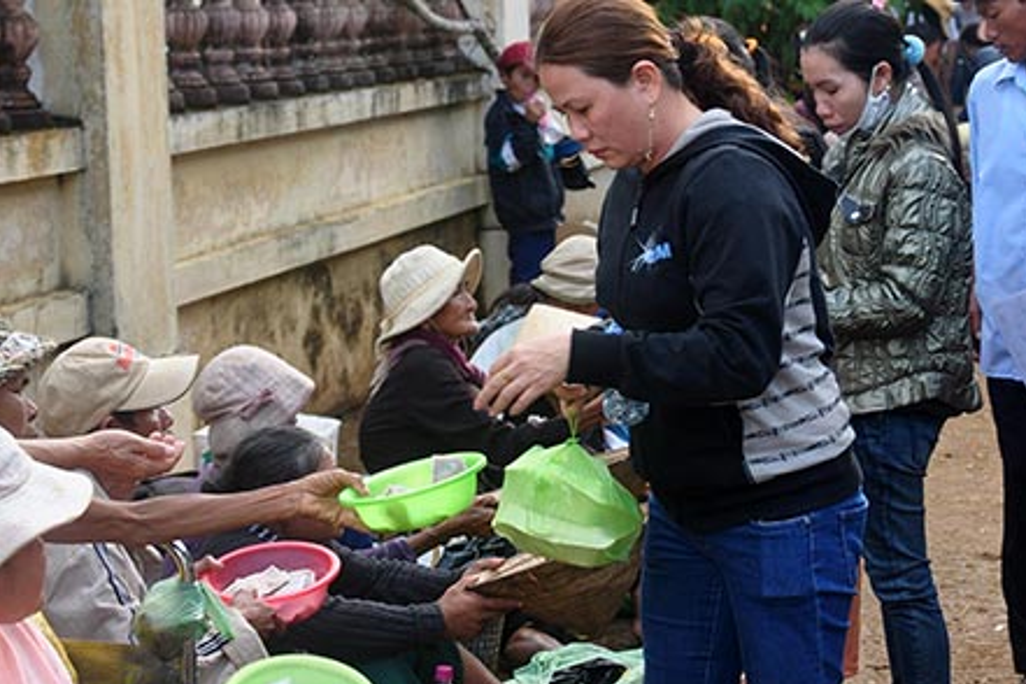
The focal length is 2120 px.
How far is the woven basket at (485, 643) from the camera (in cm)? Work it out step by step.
Edge pixels: (467, 649), (505, 617)
Real size ≈ 14.6 cm
Apparent size = sqrt((505 - 467)^2 + (649 - 617)^2) = 50 px
Depth = focal length * real size / apparent size = 2120 * 14.6 / 50 = 619.0 cm
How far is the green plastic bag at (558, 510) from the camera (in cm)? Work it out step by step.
Edge pixels: (492, 520), (642, 520)
Real size ≈ 34.2 cm
Apparent size = 642 - 492 = 150 px
Depth = focal length * real size / apparent size = 2120 * 34.2 / 150 = 483.4 cm
